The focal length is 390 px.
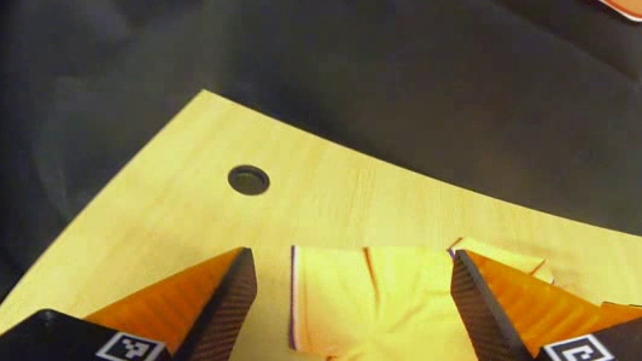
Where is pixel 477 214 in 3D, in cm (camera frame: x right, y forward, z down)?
(24.0, 57.1, 6.9)

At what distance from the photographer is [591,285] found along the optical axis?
0.494 m

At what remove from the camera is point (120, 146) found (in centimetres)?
65.6

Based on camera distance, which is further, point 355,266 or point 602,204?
point 602,204

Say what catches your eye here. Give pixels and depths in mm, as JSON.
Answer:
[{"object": "spread sleeve", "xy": [357, 306], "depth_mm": 411}, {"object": "black cloth wall", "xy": [309, 10], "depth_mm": 457}]

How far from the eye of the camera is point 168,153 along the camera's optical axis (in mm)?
495

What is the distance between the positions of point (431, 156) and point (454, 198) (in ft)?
0.281

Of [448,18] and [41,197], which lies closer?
[448,18]

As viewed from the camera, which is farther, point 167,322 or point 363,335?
point 363,335

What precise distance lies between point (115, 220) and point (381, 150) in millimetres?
404

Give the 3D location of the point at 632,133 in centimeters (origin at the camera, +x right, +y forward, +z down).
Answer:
(48.8, 46.3, -5.1)

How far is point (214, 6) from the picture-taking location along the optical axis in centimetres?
48.7

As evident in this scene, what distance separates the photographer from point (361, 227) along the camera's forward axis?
50.2 centimetres

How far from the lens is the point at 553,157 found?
0.535m

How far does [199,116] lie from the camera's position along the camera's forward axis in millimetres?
569

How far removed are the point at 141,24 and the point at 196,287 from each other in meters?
0.528

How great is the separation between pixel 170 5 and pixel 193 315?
526mm

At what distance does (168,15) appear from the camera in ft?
1.613
